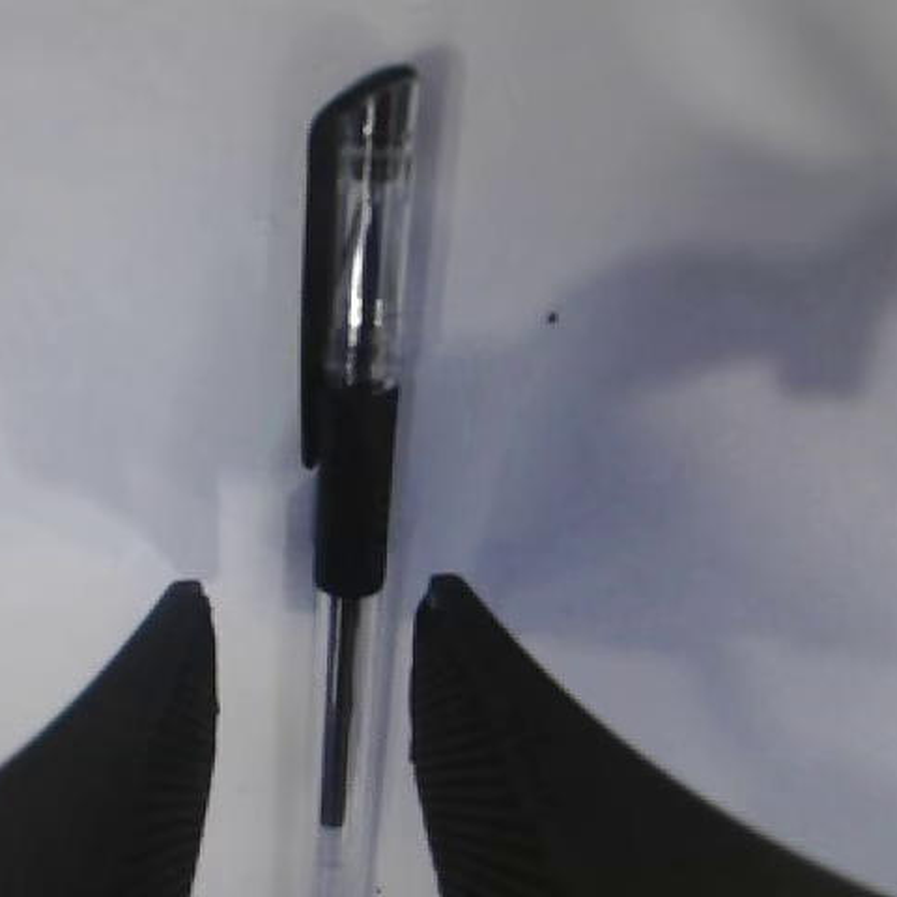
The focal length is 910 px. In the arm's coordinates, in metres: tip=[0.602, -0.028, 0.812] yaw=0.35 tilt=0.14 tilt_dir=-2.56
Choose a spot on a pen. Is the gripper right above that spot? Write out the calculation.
Pen: at (359, 139)
Spot straight below the gripper: (311, 578)
Offset right in the picture ≈ 0.004 m
Offset up in the picture ≈ 0.057 m
Picture right, in the arm's axes = (cos(yaw), sin(yaw)) = (cos(0.35), sin(0.35)) = (0.939, 0.343)
Picture up, in the arm's axes = (-sin(yaw), cos(yaw)) = (-0.343, 0.939)
Move = offset right * picture right + offset up * picture up = 0.004 * (0.939, 0.343) + 0.057 * (-0.343, 0.939) = (-0.016, 0.055) m
New position = tip + move = (0.602, -0.028) + (-0.016, 0.055) = (0.586, 0.027) m
Distance to move = sqrt((-0.016)^2 + 0.055^2) = 0.057 m
Lined up (within 0.02 m)? 0.057 >= 0.02, so no
